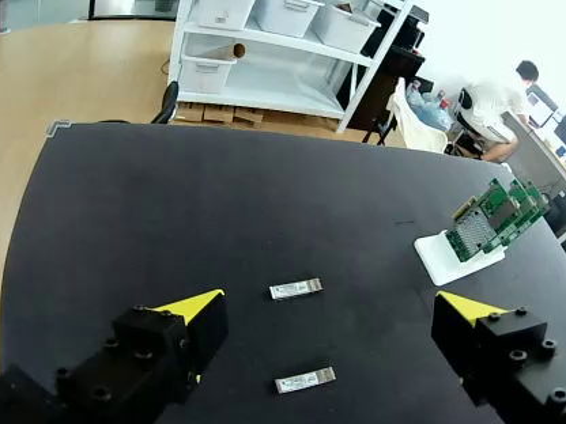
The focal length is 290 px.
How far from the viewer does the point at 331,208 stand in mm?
390

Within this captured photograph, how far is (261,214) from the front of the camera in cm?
35.0

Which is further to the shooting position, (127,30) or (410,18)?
(127,30)

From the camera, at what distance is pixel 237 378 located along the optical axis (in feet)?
0.741

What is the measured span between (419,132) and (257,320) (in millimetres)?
1479

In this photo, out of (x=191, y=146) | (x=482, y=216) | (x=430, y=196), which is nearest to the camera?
(x=482, y=216)

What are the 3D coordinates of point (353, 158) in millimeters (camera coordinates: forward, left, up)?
(480, -121, 93)

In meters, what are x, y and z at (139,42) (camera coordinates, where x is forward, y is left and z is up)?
(1.929, 1.308, 1.395)

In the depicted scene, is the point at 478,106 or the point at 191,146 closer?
the point at 191,146

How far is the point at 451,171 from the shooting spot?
570mm

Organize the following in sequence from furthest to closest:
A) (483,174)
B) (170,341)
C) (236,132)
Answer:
(483,174) > (236,132) > (170,341)

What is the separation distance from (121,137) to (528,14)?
11.500ft

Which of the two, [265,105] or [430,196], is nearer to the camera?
[430,196]

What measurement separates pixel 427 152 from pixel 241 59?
1563 millimetres

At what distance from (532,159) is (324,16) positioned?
104.47 inches

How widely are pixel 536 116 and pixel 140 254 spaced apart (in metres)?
3.358

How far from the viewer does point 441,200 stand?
48.7 cm

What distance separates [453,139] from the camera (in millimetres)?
2447

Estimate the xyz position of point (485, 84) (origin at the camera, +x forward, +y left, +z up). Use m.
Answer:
(1.751, -1.635, 1.045)

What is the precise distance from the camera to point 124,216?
287mm

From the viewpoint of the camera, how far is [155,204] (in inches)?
12.22

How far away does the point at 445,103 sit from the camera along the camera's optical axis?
6.124 feet

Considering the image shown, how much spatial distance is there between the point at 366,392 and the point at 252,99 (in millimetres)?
1572
